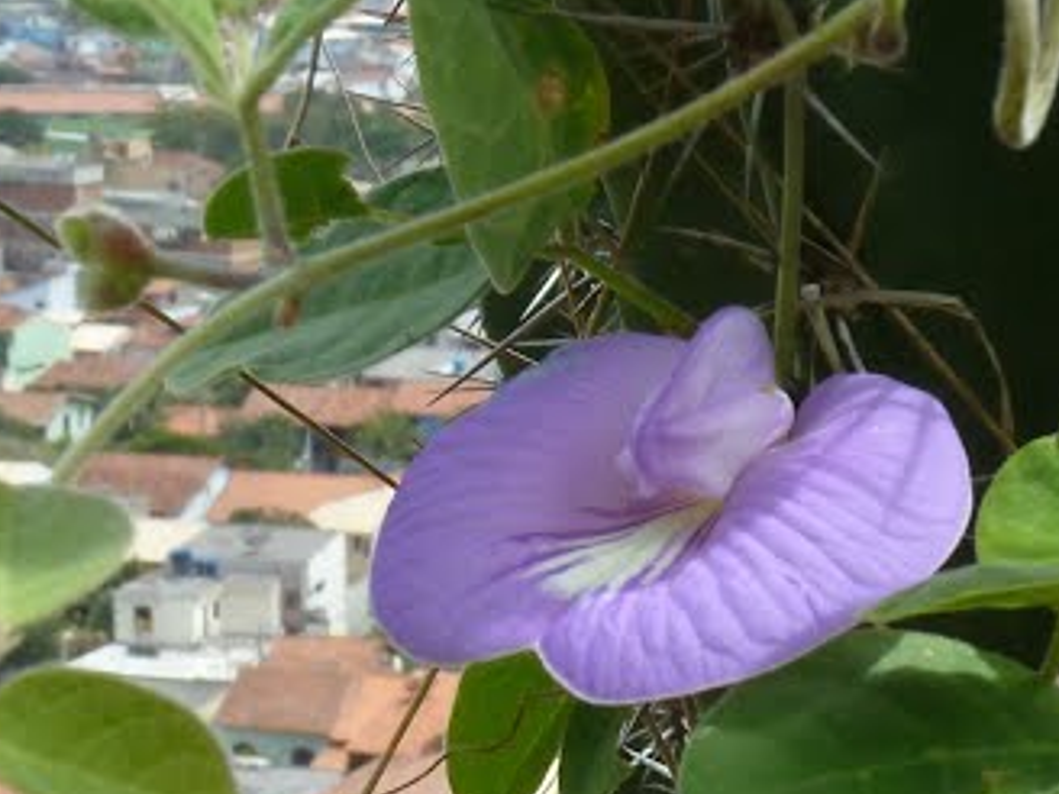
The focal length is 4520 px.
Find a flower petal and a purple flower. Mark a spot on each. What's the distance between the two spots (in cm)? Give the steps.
Flower petal: at (779, 553), depth ≈ 35.6 cm
Purple flower: at (669, 514), depth ≈ 38.5 cm
Difference in the image plane ≈ 0.9 cm
Depth difference = 38.5 - 35.6 = 2.9 cm
Total distance = √(difference in the image plane² + depth difference²) = √(0.9² + 2.9²) = 3.0 cm
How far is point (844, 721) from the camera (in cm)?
36.9
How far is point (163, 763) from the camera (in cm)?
31.8
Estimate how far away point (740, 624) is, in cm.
35.0
